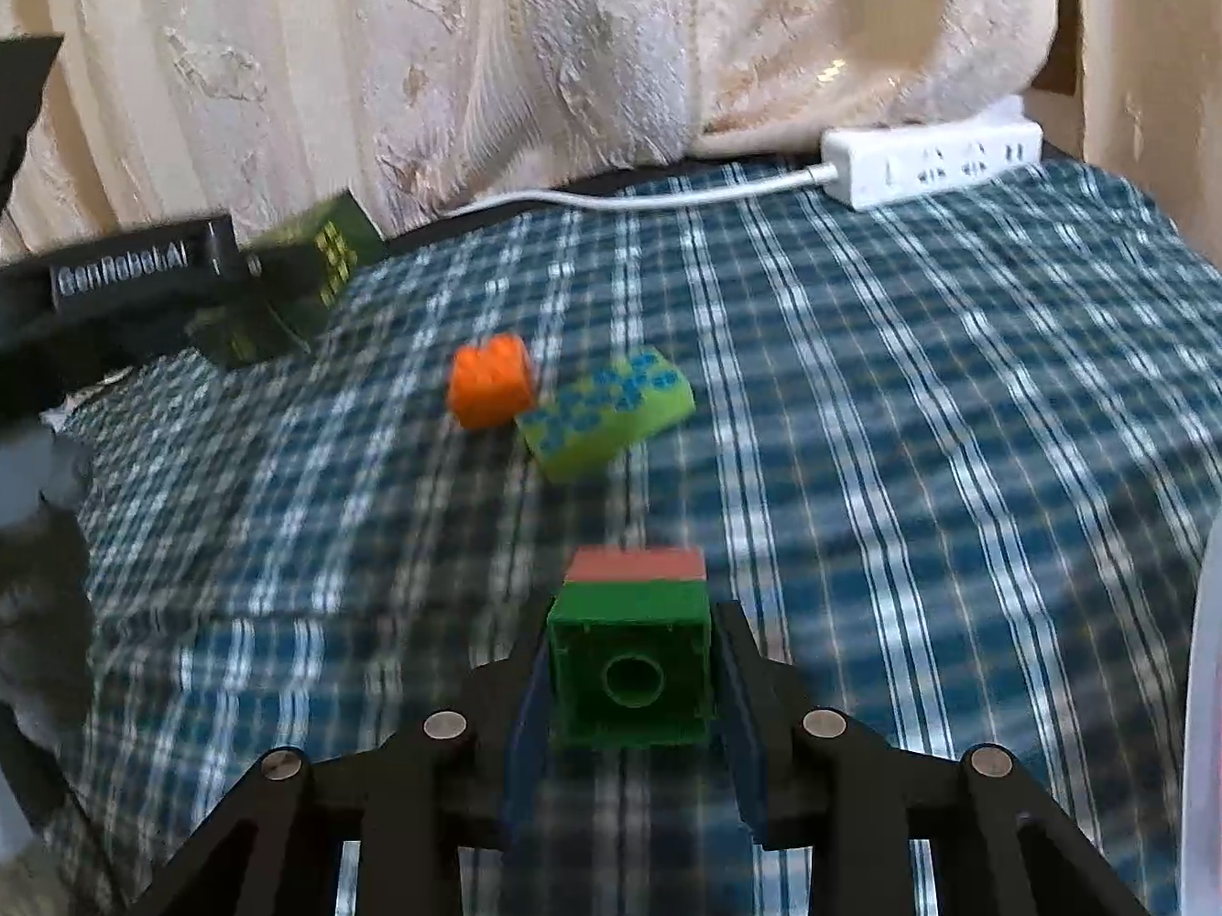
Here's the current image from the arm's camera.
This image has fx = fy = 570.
If columns are counted from the image's right edge, is the orange brick at (x=490, y=386)'s column number minus the power strip's negative or positive? positive
To slide the power strip toward the centre of the photo, which side of it should you push on, right or left? right
If this image loads line by line from the bottom up, which of the power strip or the orange brick at (x=490, y=386) appears on screen first? the orange brick
